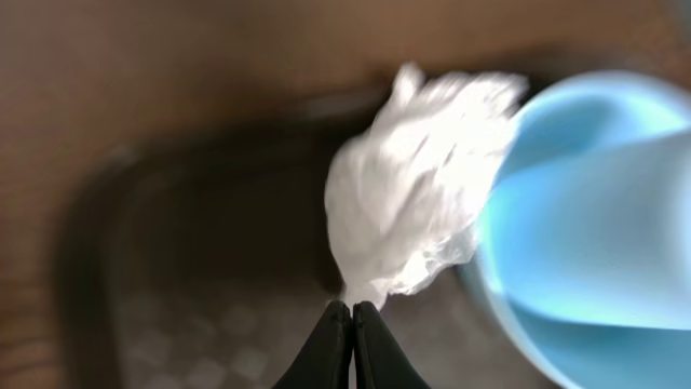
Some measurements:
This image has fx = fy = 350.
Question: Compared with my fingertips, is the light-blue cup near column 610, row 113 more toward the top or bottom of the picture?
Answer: top

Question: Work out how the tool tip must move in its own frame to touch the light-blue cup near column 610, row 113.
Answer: 4.3 in to the right, 1.5 in up, 2.9 in forward

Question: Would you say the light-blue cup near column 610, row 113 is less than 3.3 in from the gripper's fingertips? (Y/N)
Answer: N

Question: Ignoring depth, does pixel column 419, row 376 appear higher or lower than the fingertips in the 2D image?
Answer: lower

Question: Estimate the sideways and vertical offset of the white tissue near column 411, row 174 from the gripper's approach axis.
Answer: 0.9 in to the right, 1.0 in up

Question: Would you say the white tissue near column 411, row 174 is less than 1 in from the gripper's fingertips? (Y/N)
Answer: N

